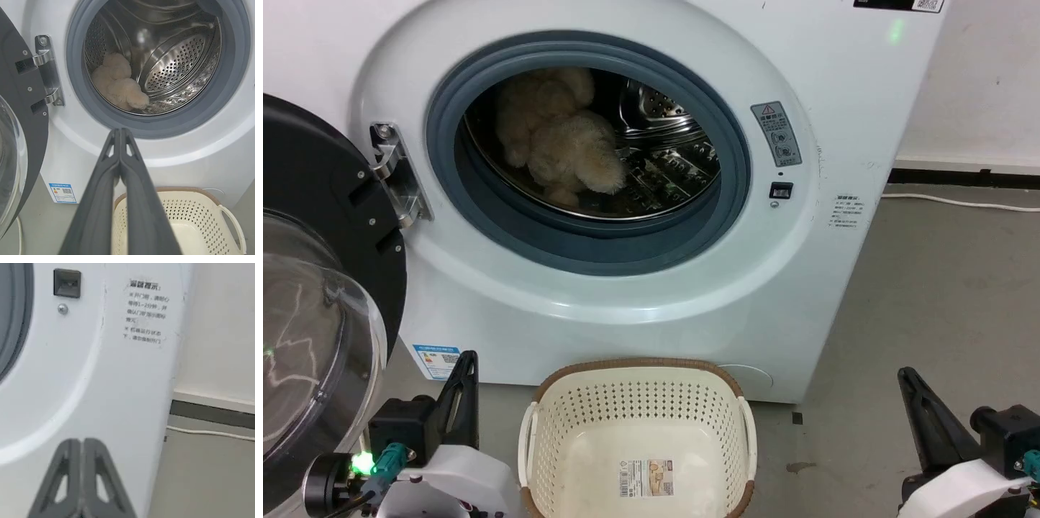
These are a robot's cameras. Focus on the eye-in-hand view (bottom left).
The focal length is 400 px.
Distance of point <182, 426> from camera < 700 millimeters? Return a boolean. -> false
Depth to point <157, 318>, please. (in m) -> 0.31 meters
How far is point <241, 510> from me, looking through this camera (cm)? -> 77 centimeters
